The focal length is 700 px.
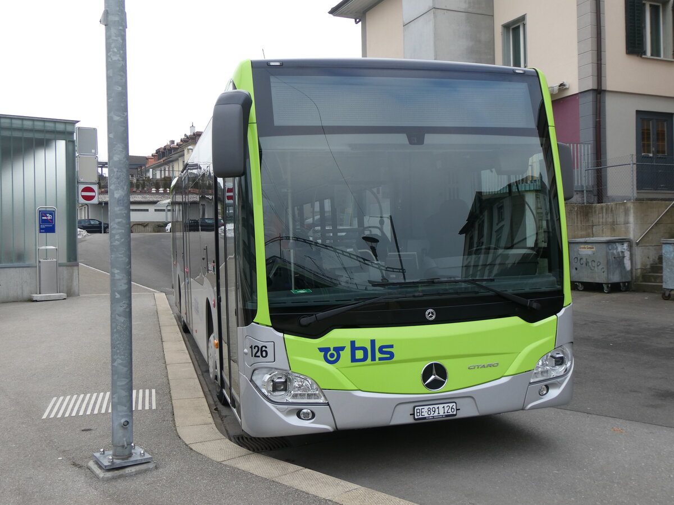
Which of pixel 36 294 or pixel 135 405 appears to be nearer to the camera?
pixel 135 405

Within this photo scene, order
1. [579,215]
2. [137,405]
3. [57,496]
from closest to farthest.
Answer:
1. [57,496]
2. [137,405]
3. [579,215]

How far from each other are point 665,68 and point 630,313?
9975 mm

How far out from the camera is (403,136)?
500 centimetres

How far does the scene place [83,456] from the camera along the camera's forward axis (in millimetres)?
5375

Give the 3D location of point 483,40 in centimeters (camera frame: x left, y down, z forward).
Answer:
(-472, -686, 2261)

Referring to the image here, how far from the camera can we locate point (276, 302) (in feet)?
15.2

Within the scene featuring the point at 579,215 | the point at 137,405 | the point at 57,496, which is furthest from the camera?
the point at 579,215

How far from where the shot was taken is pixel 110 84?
495 centimetres

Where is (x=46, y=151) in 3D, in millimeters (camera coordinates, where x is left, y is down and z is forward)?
(7620, -2663, 18406)

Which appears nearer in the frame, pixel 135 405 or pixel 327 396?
pixel 327 396

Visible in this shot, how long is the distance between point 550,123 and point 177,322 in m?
9.74

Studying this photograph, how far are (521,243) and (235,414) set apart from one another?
2601 mm

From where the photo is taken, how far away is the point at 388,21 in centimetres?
2669

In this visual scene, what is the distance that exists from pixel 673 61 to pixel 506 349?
18.0 metres

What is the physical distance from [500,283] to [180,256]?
26.3 feet

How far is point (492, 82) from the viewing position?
17.5 feet

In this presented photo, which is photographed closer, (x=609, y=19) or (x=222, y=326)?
(x=222, y=326)

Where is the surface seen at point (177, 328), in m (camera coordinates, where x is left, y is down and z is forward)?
(2.90, 1.38, 12.70)

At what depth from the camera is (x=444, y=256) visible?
4867 mm

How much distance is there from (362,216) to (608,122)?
16.1 meters

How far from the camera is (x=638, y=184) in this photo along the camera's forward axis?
18688 millimetres

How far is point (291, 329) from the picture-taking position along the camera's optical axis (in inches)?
181
